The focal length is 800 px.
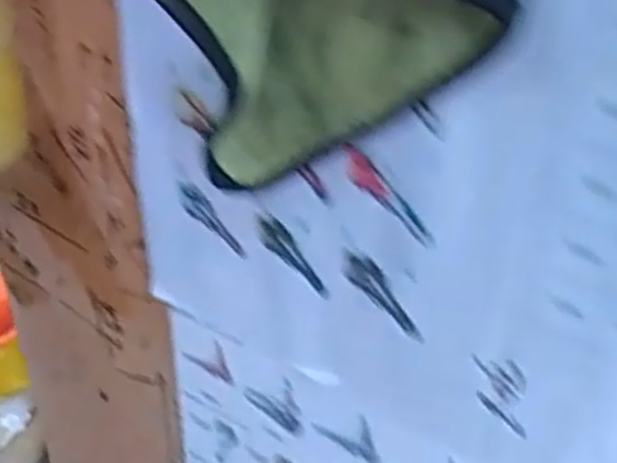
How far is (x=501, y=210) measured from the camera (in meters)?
0.309

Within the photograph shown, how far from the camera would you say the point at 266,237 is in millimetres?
393

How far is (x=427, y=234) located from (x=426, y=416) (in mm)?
105

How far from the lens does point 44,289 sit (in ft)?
1.814

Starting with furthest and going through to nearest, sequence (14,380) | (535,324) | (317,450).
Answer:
1. (14,380)
2. (317,450)
3. (535,324)

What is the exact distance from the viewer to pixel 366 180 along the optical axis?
0.337 m

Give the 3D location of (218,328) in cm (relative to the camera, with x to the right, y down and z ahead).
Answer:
(-5.2, 5.4, 45.7)

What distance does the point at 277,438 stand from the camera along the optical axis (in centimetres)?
48.1

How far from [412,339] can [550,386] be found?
63 mm

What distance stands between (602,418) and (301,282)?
0.148 m

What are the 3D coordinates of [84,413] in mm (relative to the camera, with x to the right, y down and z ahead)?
(-172, 138, 619)

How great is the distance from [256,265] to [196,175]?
0.179 ft

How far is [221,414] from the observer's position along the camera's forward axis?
50.3 centimetres

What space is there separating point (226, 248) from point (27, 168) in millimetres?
154

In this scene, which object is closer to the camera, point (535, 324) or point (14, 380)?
point (535, 324)

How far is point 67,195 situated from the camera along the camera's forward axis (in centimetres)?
47.5

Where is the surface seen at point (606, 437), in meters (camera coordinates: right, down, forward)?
(0.124, 0.085, 0.340)

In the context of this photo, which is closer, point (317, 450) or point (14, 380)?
point (317, 450)

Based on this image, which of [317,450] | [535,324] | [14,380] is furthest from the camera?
[14,380]

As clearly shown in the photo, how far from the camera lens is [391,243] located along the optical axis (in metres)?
0.348

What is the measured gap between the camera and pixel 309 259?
1.259ft

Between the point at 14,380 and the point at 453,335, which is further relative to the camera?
the point at 14,380

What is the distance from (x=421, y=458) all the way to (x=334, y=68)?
0.694ft
